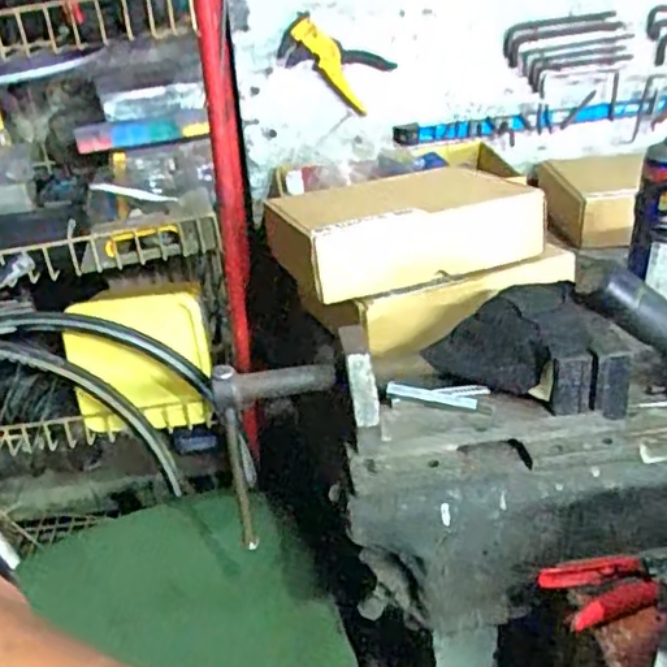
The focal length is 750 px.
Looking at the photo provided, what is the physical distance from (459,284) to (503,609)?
334 millimetres

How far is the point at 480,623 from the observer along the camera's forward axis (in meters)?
0.722

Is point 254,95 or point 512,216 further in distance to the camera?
point 254,95

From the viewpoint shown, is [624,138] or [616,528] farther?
[624,138]

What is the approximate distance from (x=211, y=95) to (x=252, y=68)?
27.6 centimetres

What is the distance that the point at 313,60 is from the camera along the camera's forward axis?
1.153 m

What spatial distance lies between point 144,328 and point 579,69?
81.5 centimetres

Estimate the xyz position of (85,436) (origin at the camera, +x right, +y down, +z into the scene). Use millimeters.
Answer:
(-365, 151, 1100)

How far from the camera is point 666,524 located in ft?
2.236

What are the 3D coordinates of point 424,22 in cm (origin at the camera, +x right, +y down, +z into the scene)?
(14.0, -47.9, 115.3)

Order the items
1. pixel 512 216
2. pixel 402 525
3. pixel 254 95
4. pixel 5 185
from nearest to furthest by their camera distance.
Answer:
pixel 402 525 → pixel 512 216 → pixel 5 185 → pixel 254 95

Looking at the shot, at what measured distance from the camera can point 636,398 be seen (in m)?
0.778

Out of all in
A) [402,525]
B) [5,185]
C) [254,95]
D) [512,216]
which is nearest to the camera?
[402,525]

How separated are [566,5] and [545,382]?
746 millimetres

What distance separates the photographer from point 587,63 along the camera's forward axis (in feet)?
4.066

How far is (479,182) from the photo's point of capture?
96.4 centimetres

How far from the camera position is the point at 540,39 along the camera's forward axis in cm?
119.9

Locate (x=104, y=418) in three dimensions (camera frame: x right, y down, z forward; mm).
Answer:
(-337, 124, 1102)

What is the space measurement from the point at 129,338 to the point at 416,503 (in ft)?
1.675

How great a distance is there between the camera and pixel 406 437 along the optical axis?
694mm

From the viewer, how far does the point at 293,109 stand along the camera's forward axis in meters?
1.170

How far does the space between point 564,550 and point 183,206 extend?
599 millimetres
